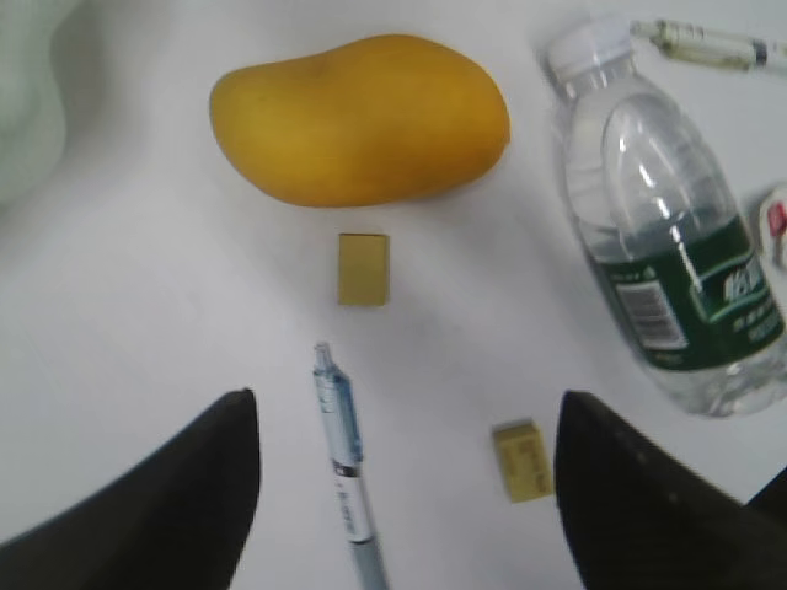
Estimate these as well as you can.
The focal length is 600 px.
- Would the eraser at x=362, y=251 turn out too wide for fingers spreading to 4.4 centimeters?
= No.
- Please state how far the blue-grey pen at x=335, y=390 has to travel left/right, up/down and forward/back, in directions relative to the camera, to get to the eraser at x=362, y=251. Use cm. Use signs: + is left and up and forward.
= -1.3, 6.4, -1.2
